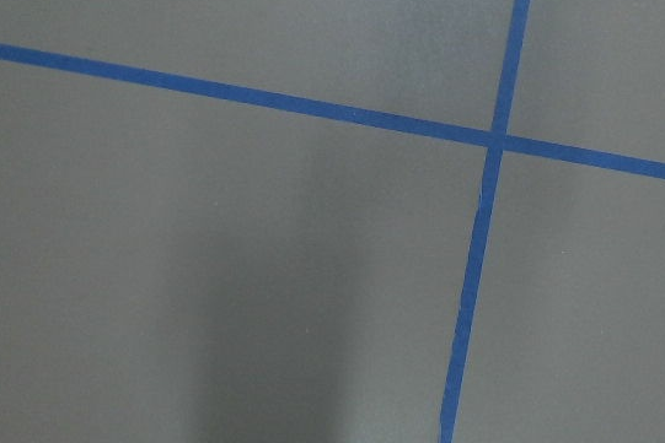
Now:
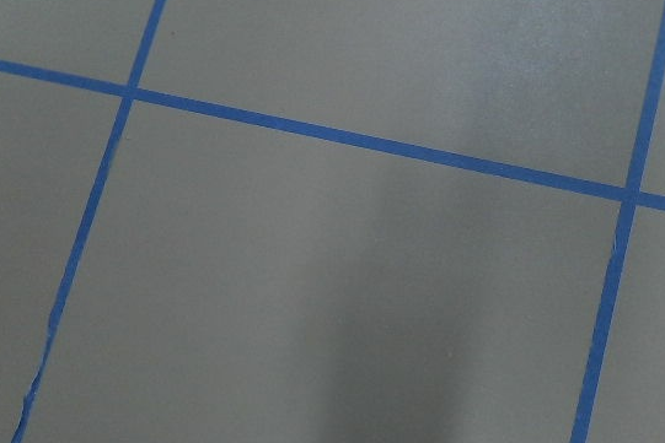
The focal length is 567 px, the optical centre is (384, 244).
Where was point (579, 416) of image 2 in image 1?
[449, 385]
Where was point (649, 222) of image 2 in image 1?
[515, 168]
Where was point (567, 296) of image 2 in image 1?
[432, 255]
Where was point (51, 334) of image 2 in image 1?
out of view
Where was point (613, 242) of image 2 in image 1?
[481, 193]
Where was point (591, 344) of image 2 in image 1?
[460, 306]
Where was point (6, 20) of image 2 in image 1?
out of view
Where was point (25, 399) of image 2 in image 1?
out of view
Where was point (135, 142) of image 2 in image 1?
out of view
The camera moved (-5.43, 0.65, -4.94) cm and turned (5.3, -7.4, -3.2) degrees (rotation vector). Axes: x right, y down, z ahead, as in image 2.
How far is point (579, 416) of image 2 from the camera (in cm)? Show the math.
Match in image 1: (449, 385)
Lens distortion: small
With the camera's turn undone = (449, 385) rotated by (-5.3, 7.4, 3.2) degrees = (518, 452)
Shift in x = 518 − 579 = -61 px
Pixels from centre = 518 − 384 = 134 px
Depth = (focal length × move right − pixels from centre × move ahead) / shift = (567 × (-5.43) − 134 × (-4.94)) / (-61) = (-3078.81 − (-661.96)) / (-61) = -2416.85 / (-61) = 39.6 cm
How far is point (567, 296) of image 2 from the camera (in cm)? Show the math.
Match in image 1: (432, 255)
Lens distortion: small
With the camera's turn undone = (432, 255) rotated by (-5.3, 7.4, 3.2) degrees = (505, 313)
Shift in x = 505 − 567 = -62 px
Pixels from centre = 505 − 384 = 121 px
Depth = (focal length × move right − pixels from centre × move ahead) / shift = (567 × (-5.43) − 121 × (-4.94)) / (-62) = (-3078.81 − (-597.74)) / (-62) = -2481.07 / (-62) = 40.0 cm
